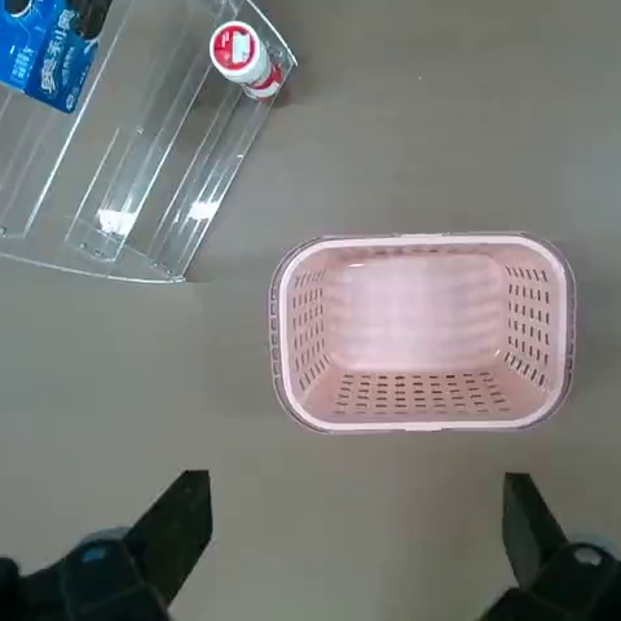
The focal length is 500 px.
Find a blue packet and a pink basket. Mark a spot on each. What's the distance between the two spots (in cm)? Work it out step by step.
Blue packet: at (35, 45), depth: about 38.0 cm
Pink basket: at (412, 333), depth: about 66.7 cm
Difference in the image plane: about 37.8 cm
Depth difference = 66.7 - 38.0 = 28.7 cm
Distance = sqrt(difference in the image plane^2 + depth difference^2) = sqrt(37.8^2 + 28.7^2) = 47.5 cm
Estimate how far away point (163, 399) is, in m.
0.689
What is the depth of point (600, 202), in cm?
64.6
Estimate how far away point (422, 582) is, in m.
0.724
